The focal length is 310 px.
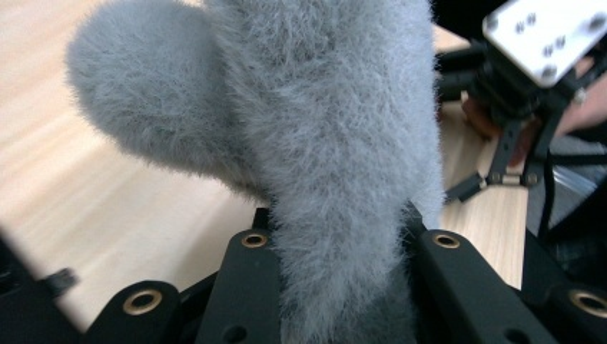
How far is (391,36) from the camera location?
0.069m

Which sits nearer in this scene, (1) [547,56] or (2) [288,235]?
(2) [288,235]

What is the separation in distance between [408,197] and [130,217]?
188 millimetres

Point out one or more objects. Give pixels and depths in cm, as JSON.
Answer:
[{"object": "mitten", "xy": [337, 165], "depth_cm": 7.0}, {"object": "wooden table", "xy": [108, 194], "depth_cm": 20.6}]

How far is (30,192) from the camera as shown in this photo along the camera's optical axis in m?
0.196

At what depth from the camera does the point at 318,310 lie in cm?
6.9

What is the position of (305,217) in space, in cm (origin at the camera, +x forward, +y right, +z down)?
(7.1, 0.0, 1.0)

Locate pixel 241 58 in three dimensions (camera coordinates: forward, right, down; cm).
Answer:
(6.9, -1.4, -2.5)

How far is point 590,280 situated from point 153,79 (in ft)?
1.687

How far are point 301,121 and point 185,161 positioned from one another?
4.0 cm

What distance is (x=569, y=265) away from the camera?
407 mm

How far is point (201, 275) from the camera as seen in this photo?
193 millimetres

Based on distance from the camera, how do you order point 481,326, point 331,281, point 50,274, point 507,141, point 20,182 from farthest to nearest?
point 507,141, point 20,182, point 50,274, point 331,281, point 481,326

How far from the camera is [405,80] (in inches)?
2.83

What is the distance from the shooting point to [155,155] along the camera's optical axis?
0.088 meters

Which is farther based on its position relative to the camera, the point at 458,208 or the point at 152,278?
the point at 458,208

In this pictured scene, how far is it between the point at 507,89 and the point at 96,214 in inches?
11.51

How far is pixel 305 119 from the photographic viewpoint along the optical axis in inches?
2.72
